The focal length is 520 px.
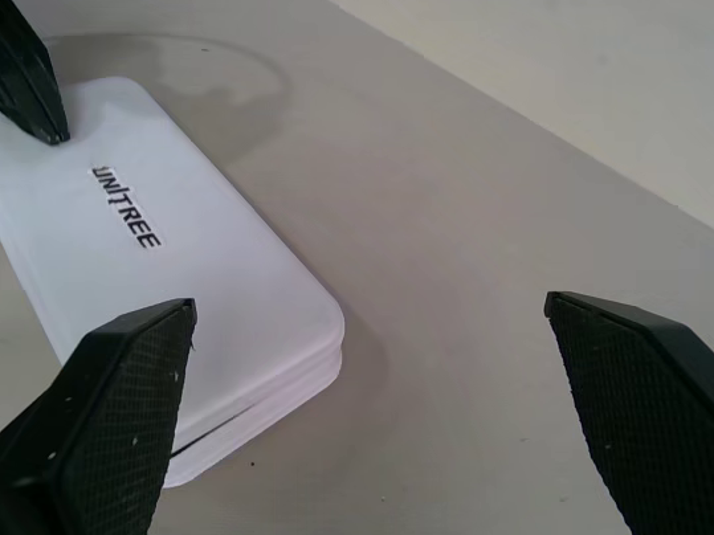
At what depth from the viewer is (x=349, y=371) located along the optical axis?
186 millimetres

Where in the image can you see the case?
[182, 284]

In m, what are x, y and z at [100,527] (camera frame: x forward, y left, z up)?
(0.060, 0.031, -0.031)

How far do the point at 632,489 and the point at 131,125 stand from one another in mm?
238

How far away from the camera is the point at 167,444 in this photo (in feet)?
0.274

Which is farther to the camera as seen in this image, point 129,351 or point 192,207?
point 192,207

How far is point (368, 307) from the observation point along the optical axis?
207 mm

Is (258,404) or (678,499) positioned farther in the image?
(258,404)

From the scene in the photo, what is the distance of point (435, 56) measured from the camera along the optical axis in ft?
1.168

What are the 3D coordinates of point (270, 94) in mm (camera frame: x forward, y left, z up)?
(304, 51, 101)

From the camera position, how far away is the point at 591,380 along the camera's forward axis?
3.44 inches

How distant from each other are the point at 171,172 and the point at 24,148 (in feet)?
0.221

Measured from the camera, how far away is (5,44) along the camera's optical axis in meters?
0.216

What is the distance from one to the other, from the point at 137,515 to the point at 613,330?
0.075 meters

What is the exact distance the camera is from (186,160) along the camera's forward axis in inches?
8.85

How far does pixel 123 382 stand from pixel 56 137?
0.197m

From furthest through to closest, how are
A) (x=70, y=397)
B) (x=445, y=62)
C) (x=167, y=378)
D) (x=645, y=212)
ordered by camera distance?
1. (x=445, y=62)
2. (x=645, y=212)
3. (x=167, y=378)
4. (x=70, y=397)

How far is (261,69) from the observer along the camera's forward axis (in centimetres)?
32.3
